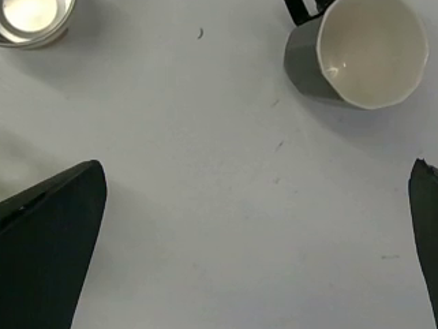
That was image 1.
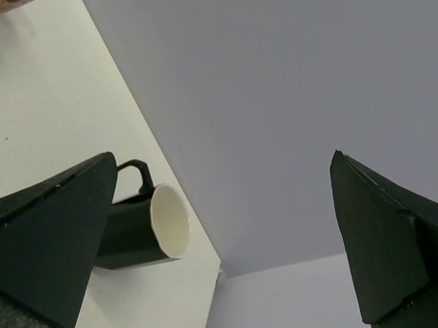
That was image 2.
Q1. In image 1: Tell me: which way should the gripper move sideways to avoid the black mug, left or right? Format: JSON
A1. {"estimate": "left"}

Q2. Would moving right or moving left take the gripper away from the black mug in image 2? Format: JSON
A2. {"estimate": "right"}

